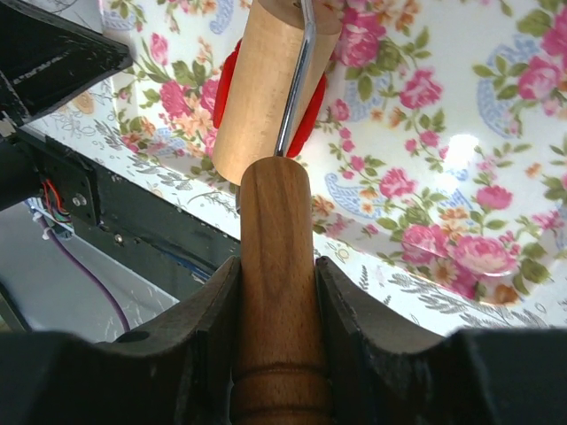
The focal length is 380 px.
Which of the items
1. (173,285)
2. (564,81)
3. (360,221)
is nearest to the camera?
(564,81)

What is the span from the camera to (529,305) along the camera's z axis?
21.7 cm

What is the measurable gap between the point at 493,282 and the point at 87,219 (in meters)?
0.383

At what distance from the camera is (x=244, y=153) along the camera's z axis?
0.200 meters

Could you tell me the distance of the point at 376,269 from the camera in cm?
25.9

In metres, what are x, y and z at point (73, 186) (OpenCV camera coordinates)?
(-0.214, -0.027, 0.387)

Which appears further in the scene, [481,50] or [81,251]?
[81,251]

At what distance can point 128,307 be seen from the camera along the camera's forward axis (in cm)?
47.5

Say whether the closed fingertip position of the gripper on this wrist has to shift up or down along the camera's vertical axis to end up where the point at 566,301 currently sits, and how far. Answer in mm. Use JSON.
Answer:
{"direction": "down", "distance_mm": 28}

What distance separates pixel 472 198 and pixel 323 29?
11.5 centimetres

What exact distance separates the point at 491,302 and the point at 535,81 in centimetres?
12.6

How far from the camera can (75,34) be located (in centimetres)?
23.2

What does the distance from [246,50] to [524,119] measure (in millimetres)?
128

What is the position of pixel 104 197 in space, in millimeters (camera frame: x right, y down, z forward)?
(-181, -15, 385)

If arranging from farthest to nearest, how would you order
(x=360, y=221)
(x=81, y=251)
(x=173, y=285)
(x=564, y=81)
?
(x=81, y=251), (x=173, y=285), (x=360, y=221), (x=564, y=81)

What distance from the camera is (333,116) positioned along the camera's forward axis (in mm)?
217

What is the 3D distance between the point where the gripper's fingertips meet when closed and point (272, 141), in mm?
70

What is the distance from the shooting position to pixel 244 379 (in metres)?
0.103

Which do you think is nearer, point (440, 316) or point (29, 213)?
point (440, 316)

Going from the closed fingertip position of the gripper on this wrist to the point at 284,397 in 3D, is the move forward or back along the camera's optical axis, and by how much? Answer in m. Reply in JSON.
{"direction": "back", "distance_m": 0.053}

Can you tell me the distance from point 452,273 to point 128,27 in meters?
0.266

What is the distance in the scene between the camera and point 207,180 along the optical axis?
0.298 meters

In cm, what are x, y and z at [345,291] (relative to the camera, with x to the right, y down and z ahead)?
(1.7, 2.2, 10.4)

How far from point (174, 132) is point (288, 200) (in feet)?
0.589

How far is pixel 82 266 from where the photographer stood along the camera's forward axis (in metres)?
0.470

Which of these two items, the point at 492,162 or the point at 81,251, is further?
the point at 81,251

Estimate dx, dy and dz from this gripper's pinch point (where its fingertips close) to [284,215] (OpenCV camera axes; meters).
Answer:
(0.001, -0.019, -0.014)
